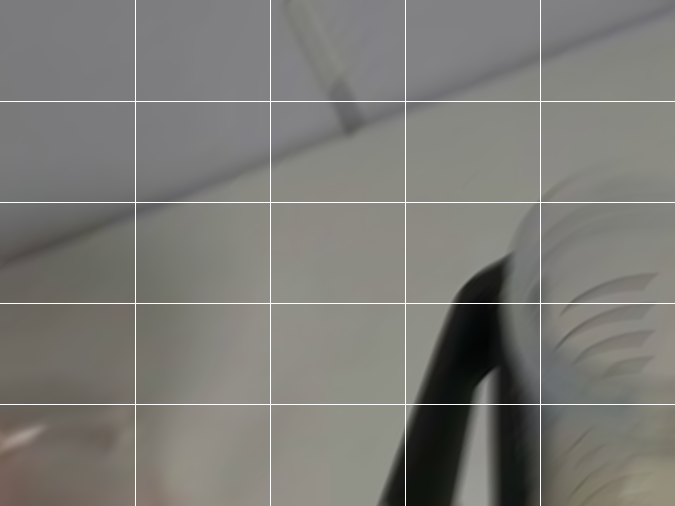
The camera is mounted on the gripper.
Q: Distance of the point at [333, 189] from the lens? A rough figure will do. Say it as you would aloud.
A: forty-four centimetres
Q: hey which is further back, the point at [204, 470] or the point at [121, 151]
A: the point at [121, 151]
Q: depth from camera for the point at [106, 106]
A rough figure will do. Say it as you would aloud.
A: forty-three centimetres
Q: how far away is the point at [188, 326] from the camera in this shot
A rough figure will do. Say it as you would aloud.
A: forty-three centimetres
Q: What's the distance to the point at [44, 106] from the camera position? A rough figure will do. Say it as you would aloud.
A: forty-three centimetres
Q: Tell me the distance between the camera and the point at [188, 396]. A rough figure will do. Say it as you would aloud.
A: forty centimetres
